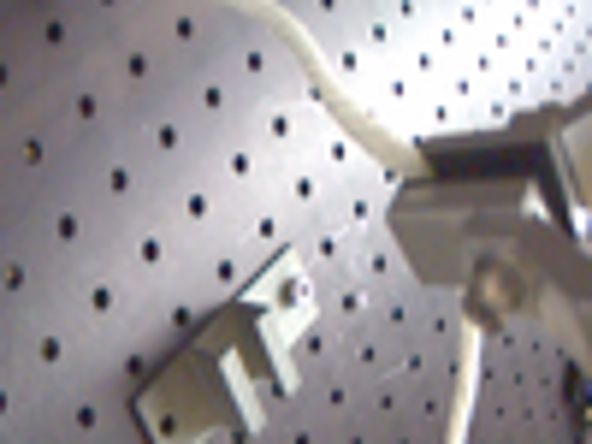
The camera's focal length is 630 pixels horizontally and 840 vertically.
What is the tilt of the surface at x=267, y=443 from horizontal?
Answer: 0°.
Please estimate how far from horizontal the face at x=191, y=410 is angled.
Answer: 2°.
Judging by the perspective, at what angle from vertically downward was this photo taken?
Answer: 37°.
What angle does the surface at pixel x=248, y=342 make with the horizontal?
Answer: 83°.
